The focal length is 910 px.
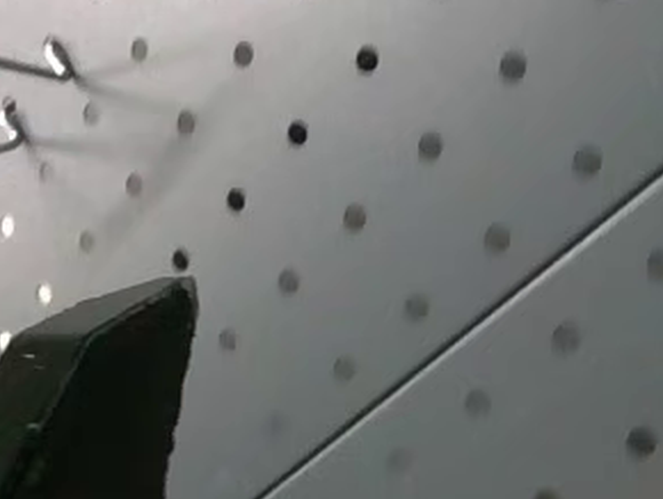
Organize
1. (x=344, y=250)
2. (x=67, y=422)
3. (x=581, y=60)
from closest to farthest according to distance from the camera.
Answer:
1. (x=67, y=422)
2. (x=581, y=60)
3. (x=344, y=250)

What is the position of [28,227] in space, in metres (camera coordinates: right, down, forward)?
(-0.093, -0.007, 0.286)

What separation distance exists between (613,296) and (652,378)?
0.019 metres

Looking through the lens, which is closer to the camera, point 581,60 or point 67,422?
point 67,422

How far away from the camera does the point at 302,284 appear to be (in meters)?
0.232

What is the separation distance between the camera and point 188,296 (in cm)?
10.1

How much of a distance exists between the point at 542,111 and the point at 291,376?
0.096 metres

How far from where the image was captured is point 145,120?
0.839 feet

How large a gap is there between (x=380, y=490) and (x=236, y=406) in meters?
0.049

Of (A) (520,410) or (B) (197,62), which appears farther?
(B) (197,62)

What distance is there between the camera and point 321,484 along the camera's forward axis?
23.5 centimetres

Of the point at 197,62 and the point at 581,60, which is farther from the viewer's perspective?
the point at 197,62

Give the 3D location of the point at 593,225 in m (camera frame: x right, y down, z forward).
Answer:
(0.055, -0.005, 0.187)

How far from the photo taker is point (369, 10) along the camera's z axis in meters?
0.213

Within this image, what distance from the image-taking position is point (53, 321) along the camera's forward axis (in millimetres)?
86

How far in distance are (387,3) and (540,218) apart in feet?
0.205

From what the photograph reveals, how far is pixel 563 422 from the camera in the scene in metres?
0.194

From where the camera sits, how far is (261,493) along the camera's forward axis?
248 millimetres

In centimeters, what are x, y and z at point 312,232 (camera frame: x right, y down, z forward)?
(-0.5, -0.4, 22.9)

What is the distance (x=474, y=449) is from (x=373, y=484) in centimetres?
3.1

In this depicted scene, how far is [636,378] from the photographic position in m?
0.184

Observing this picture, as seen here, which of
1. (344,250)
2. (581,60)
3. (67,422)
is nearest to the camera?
(67,422)

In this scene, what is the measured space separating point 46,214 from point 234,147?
0.246 ft
